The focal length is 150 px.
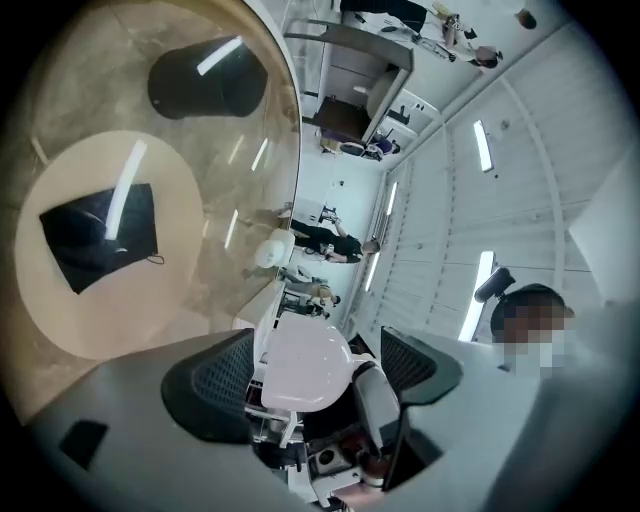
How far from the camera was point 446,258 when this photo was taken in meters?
2.32

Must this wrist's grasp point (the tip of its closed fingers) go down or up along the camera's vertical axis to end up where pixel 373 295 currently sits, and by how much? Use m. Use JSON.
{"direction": "down", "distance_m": 1.163}

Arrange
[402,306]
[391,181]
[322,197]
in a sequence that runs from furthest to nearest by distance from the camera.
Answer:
[391,181] > [402,306] > [322,197]

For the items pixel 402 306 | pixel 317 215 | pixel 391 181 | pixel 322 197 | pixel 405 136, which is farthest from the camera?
pixel 391 181

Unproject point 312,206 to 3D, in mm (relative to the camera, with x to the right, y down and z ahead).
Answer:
(-122, -704, 2123)

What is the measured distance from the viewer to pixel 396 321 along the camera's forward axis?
3.14 meters

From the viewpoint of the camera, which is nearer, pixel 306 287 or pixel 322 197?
pixel 322 197

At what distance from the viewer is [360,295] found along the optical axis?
5.03 m

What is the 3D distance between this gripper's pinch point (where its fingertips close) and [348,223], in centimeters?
541.3

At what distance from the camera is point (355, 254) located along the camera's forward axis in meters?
2.31

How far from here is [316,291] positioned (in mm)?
3253

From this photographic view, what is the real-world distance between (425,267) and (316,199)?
262.7 centimetres

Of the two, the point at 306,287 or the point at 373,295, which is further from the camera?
the point at 373,295

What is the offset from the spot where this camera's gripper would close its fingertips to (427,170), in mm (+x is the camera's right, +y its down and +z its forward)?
(2916, -2381, 3218)

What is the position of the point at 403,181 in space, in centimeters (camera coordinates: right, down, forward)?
(266.5, -238.3, 425.3)

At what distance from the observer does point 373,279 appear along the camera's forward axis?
180.90 inches

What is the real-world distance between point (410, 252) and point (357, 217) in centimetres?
246.1

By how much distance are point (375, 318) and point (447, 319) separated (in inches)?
90.65

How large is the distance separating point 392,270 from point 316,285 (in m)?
2.24

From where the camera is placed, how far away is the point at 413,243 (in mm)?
3408

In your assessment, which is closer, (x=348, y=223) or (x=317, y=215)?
(x=317, y=215)

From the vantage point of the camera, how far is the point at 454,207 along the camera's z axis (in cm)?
232.9

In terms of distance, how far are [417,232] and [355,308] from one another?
10.439 feet

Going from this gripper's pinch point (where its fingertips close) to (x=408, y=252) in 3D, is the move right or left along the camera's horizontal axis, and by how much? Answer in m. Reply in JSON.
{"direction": "right", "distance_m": 2.217}

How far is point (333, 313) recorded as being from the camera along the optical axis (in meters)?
5.09

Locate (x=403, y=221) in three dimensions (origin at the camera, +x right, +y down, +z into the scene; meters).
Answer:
(2.450, -1.000, 4.114)

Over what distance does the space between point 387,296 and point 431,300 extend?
5.012ft
